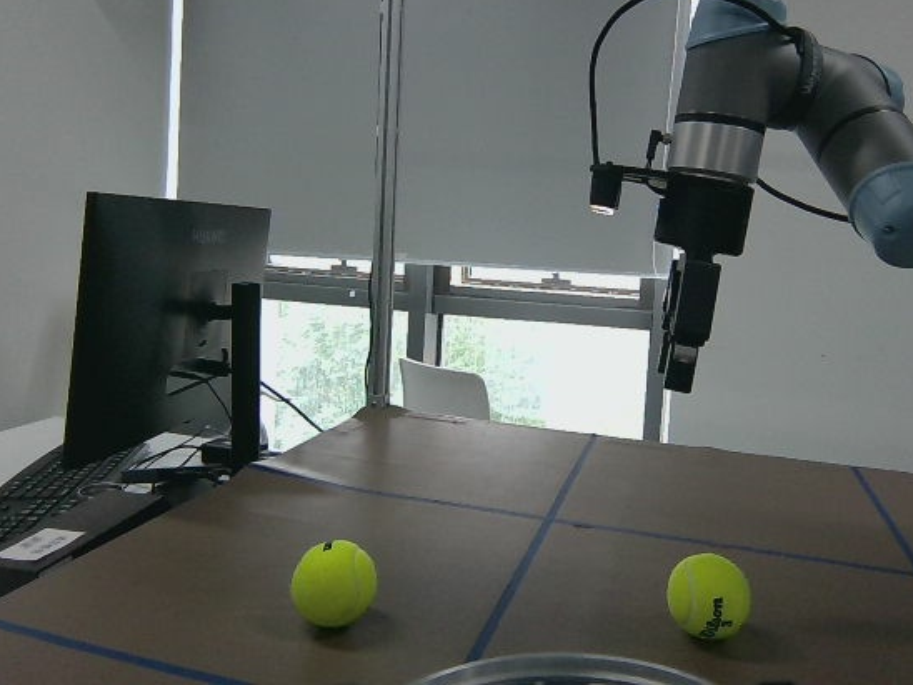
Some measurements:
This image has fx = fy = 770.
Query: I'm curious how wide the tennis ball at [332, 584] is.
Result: 6.8 cm.
